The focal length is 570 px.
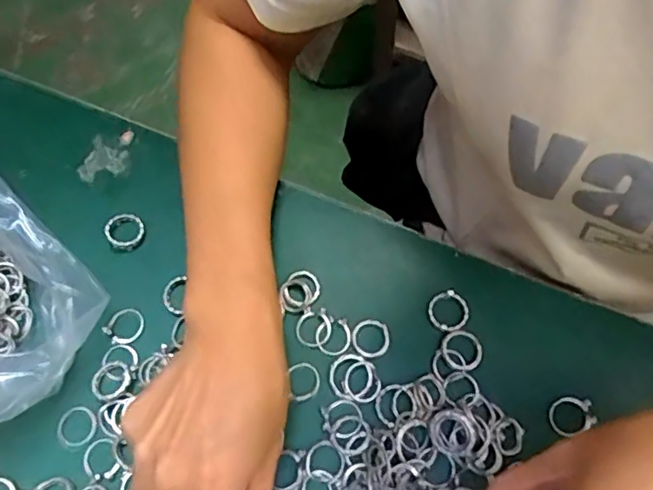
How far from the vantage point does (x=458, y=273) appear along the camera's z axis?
0.351 meters

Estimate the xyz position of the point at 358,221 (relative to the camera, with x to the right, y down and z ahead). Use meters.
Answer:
(0.021, -0.015, 0.368)

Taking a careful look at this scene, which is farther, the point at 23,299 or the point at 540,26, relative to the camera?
the point at 23,299

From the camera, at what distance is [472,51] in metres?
0.242

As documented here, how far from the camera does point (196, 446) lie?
0.255m

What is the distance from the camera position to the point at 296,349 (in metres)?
0.340

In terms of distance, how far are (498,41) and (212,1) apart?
0.180 metres

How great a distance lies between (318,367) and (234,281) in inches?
3.21

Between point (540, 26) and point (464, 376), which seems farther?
point (464, 376)

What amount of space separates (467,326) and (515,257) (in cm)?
6.9

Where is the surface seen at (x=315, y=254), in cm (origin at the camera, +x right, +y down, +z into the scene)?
(-0.7, 0.6, 35.9)

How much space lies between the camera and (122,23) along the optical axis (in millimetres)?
1425

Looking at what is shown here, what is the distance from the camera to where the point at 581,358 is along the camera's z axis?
33.3cm

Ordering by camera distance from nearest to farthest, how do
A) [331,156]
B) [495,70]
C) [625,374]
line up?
[495,70] → [625,374] → [331,156]

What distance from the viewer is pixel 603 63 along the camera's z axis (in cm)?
21.2

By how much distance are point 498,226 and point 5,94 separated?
0.369m

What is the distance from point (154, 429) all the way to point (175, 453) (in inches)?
0.66

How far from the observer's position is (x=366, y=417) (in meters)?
0.324

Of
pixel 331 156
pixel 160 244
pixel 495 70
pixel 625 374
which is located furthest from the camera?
pixel 331 156

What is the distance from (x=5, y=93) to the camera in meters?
0.420

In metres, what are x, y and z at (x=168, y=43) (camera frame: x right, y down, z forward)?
(-0.380, -0.486, 1.366)

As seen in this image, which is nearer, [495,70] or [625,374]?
[495,70]

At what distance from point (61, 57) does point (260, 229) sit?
119.8 centimetres
